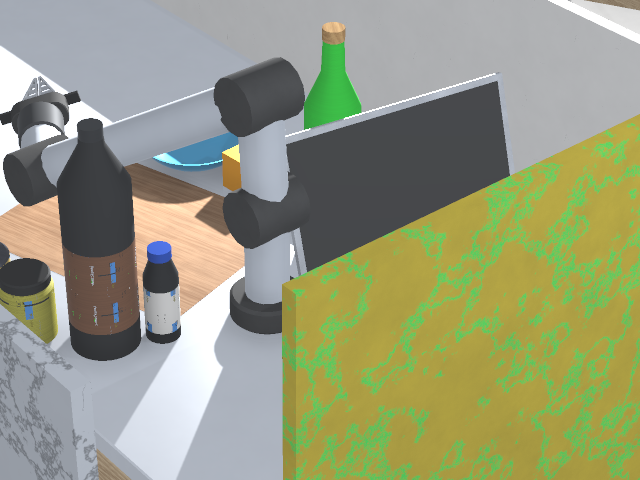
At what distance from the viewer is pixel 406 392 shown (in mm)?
1747

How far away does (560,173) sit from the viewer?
5.758ft

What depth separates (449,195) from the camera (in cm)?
232.7

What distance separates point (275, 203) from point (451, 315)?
1.422 feet

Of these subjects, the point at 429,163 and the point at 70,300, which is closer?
the point at 70,300

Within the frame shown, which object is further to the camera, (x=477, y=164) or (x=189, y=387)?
(x=477, y=164)

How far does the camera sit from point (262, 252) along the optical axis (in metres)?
2.15

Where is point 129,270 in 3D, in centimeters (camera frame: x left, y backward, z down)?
(22.9, -210.2, 3.7)

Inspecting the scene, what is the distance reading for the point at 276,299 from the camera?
219.3 cm

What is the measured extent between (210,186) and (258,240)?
0.39m

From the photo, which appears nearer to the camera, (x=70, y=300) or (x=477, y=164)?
(x=70, y=300)

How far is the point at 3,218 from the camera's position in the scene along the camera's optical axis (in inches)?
95.01

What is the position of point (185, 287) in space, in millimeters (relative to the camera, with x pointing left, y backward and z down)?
(176, -2281, 62)

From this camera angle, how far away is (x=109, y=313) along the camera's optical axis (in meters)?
2.11

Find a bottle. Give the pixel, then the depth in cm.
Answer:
(99, 248), 205.9 cm

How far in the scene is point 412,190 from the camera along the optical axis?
229.6 cm

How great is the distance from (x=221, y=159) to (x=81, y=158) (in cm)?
53.8

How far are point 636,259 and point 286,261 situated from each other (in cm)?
46.3
